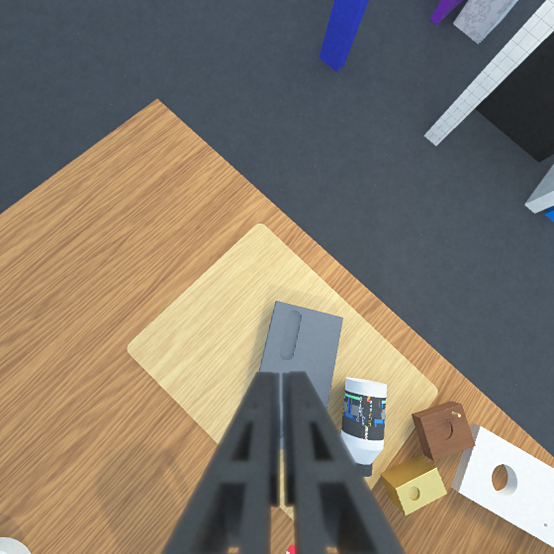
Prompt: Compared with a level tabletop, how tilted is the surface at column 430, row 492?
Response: 0 degrees

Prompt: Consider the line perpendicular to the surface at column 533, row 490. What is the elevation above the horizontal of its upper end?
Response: 90 degrees

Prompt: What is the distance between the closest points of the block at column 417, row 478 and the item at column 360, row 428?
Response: 28 mm

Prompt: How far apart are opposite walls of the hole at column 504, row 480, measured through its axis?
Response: 40 mm

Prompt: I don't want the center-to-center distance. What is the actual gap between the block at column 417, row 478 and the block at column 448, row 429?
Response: 9 mm

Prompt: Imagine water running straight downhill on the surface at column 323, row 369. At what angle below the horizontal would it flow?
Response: 0 degrees

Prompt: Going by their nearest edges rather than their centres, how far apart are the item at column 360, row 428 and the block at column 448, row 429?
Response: 57 mm

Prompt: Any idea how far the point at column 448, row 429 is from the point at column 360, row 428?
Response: 145 mm

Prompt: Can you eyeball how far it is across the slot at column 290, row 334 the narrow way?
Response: 20 mm

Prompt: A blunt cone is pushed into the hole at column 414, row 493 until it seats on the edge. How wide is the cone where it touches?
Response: 16 mm

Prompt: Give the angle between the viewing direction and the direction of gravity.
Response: 14 degrees

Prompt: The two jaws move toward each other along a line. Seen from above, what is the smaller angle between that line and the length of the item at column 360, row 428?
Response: 81 degrees

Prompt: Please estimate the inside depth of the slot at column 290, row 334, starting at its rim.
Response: 3 mm

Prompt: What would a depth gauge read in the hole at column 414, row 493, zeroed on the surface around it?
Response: 4 mm

